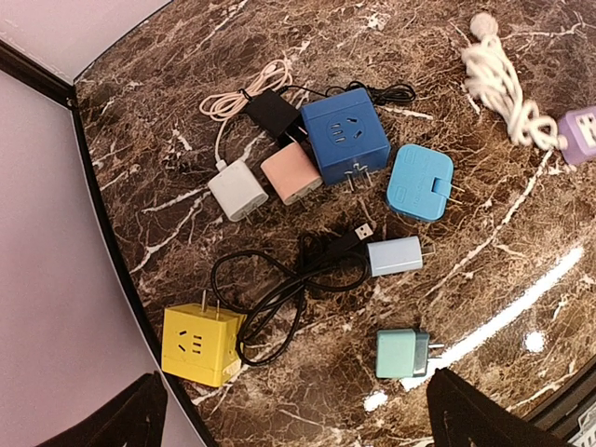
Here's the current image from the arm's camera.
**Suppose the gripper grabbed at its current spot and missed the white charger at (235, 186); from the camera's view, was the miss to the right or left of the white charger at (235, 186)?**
right

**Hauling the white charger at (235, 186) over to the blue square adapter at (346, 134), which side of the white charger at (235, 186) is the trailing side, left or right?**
left

